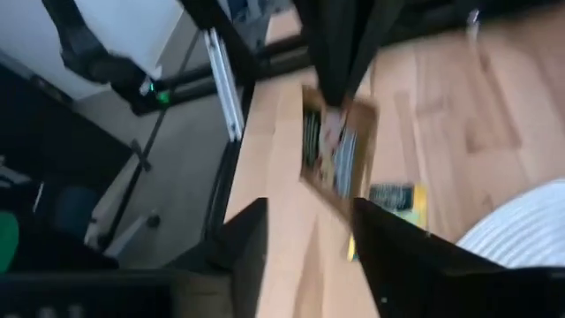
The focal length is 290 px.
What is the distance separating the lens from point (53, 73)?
2503mm

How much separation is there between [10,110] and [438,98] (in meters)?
1.850

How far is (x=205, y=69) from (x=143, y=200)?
1467 mm

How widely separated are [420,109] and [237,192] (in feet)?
0.780

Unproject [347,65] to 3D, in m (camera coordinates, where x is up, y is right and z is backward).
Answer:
(0.042, 0.027, -0.128)

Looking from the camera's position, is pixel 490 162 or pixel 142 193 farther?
pixel 142 193

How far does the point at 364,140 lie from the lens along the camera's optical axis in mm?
119

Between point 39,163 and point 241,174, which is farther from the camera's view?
point 39,163

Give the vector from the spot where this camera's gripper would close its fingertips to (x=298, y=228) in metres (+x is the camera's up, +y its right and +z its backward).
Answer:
(-0.055, 0.001, -0.194)

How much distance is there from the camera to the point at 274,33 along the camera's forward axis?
20.24 inches

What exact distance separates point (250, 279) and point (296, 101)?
0.356 meters

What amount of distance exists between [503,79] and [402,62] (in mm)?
112

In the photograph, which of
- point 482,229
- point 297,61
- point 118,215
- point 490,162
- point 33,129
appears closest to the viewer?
point 482,229

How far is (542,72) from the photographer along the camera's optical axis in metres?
0.278

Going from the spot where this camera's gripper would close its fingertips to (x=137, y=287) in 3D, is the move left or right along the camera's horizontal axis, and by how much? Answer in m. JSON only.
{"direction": "left", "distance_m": 0.028}

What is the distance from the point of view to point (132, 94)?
53.5cm

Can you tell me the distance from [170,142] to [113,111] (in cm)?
107.5

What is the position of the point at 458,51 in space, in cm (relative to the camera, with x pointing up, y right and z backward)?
(12.7, 20.1, -33.3)

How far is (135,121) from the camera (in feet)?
7.555

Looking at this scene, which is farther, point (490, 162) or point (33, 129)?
point (33, 129)

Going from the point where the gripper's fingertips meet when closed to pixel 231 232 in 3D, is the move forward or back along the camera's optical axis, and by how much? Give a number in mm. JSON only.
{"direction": "back", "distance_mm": 36}

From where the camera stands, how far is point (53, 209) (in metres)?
1.075

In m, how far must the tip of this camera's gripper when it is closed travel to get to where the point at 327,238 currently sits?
0.187

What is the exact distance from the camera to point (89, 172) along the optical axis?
1687mm

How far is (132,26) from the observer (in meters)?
2.428

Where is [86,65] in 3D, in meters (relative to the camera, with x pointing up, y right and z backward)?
(0.152, -0.327, -0.458)

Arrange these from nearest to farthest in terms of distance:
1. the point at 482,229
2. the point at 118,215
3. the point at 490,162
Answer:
the point at 482,229, the point at 490,162, the point at 118,215
